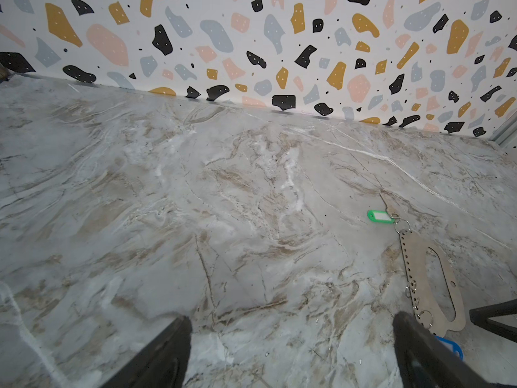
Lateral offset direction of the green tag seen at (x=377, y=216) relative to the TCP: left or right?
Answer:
right
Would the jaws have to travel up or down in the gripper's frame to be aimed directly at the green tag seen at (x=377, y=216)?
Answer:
down
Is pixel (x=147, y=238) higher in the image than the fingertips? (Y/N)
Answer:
Y
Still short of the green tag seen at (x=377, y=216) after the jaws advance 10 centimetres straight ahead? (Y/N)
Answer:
Y
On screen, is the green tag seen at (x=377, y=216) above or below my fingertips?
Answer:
above
